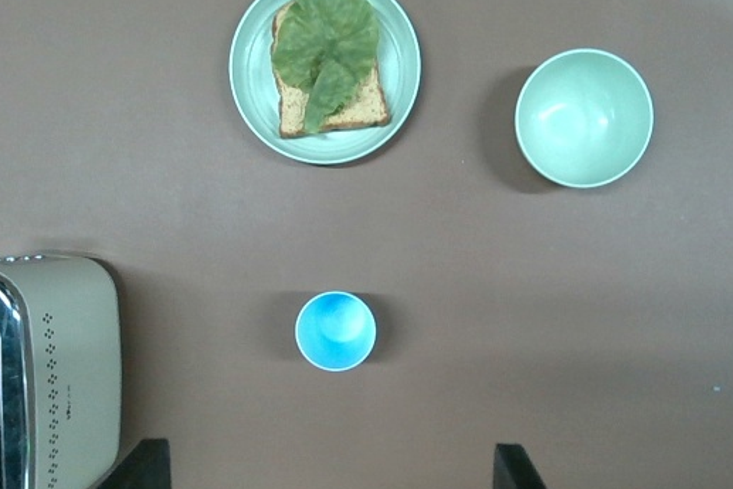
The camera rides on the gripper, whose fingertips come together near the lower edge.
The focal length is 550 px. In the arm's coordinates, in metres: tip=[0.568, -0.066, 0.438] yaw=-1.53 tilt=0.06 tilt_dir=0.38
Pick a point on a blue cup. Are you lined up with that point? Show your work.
Blue cup: pixel (335, 332)
Where the gripper would land: (367, 314)
Gap right in the picture ≈ -0.036 m
Gap up in the picture ≈ -0.021 m
Picture right, in the arm's axes = (cos(yaw), sin(yaw)) = (cos(-1.53), sin(-1.53)) = (0.041, -0.999)
Picture up, in the arm's axes = (-sin(yaw), cos(yaw)) = (0.999, 0.041)
Move = gap right × picture right + gap up × picture up = -0.036 × (0.041, -0.999) + (-0.021) × (0.999, 0.041) = (-0.022, 0.035) m
Goal = tip + move = (0.568, -0.066) + (-0.022, 0.035) = (0.546, -0.031) m
Length of the move = √((-0.022)² + 0.035²) = 0.041 m
Lined up (within 0.02 m)? 0.041 ≥ 0.02, so no
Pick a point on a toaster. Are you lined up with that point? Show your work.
Toaster: pixel (16, 386)
Where the gripper would land: (367, 314)
Gap right in the picture ≈ -0.277 m
Gap up in the picture ≈ -0.035 m
Picture right, in the arm's axes = (cos(yaw), sin(yaw)) = (cos(-1.53), sin(-1.53)) = (0.041, -0.999)
Picture up, in the arm's axes = (-sin(yaw), cos(yaw)) = (0.999, 0.041)
Move = gap right × picture right + gap up × picture up = -0.277 × (0.041, -0.999) + (-0.035) × (0.999, 0.041) = (-0.046, 0.275) m
Goal = tip + move = (0.568, -0.066) + (-0.046, 0.275) = (0.522, 0.209) m
Length of the move = √((-0.046)² + 0.275²) = 0.279 m
Lined up (within 0.02 m)? 0.279 ≥ 0.02, so no
